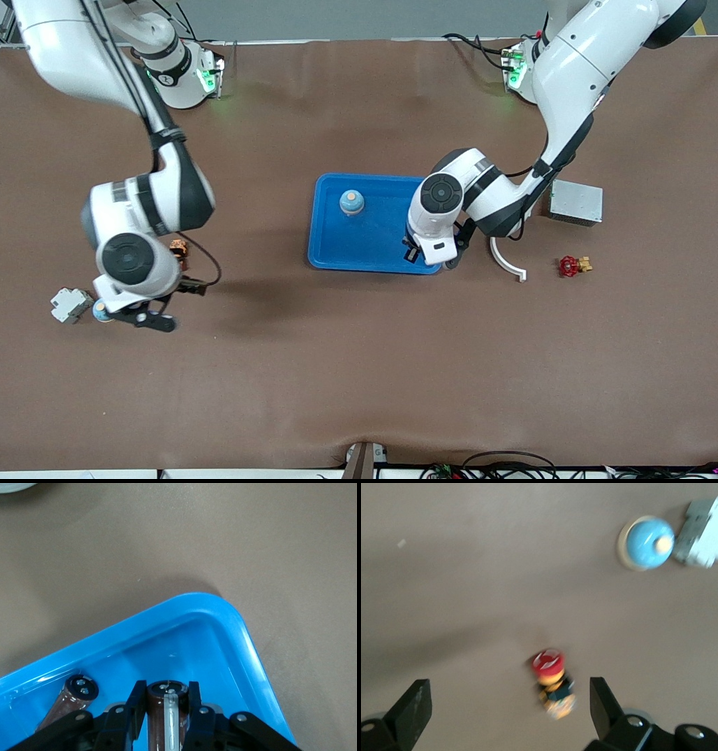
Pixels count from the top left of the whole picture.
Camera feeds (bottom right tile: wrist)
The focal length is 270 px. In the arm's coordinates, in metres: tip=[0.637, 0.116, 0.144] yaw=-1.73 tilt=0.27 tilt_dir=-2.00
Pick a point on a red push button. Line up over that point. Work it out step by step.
Red push button: pixel (550, 684)
Where the gripper would land: (482, 614)
Offset right in the picture: about 0.073 m
Offset up in the picture: about -0.088 m
Picture right, in the arm's axes = (cos(yaw), sin(yaw)) = (cos(-1.73), sin(-1.73)) = (-0.159, -0.987)
Picture up, in the arm's axes = (-sin(yaw), cos(yaw)) = (0.987, -0.159)
Move = offset right * picture right + offset up * picture up = 0.073 * (-0.159, -0.987) + (-0.088) * (0.987, -0.159) = (-0.098, -0.058) m
Goal = tip + move = (0.637, 0.116) + (-0.098, -0.058) = (0.539, 0.058) m
Length of the move = sqrt((-0.098)^2 + (-0.058)^2) = 0.114 m
Already lined up (within 0.02 m)? 0.114 >= 0.02, so no
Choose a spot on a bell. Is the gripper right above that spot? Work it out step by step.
Bell: pixel (646, 544)
Where the gripper would land: (482, 614)
Offset right in the picture: about 0.187 m
Offset up in the picture: about 0.075 m
Picture right, in the arm's axes = (cos(yaw), sin(yaw)) = (cos(-1.73), sin(-1.73)) = (-0.159, -0.987)
Picture up, in the arm's axes = (-sin(yaw), cos(yaw)) = (0.987, -0.159)
Move = offset right * picture right + offset up * picture up = 0.187 * (-0.159, -0.987) + 0.075 * (0.987, -0.159) = (0.044, -0.196) m
Goal = tip + move = (0.637, 0.116) + (0.044, -0.196) = (0.681, -0.080) m
Length of the move = sqrt(0.044^2 + (-0.196)^2) = 0.201 m
Lined up (within 0.02 m)? 0.201 >= 0.02, so no
